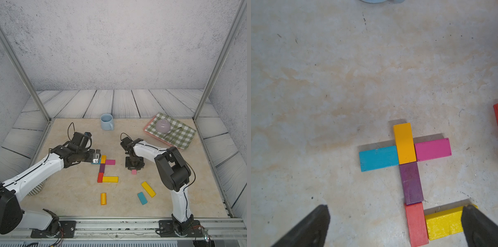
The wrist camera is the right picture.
The yellow block at <442, 223> — how much sideways and how much up or down to line up?
Answer:
Right 0.080 m and down 0.131 m
On which side, left or right, of the fingers is the teal block at <378, 158>?
Answer:
Left
How far in the gripper's pointing direction does the teal block at <378, 158> lie beyond the fingertips?
Answer:
0.111 m
How much more must the gripper move forward for its fingers to be level with the yellow block at <442, 223>?
Answer:
0.067 m
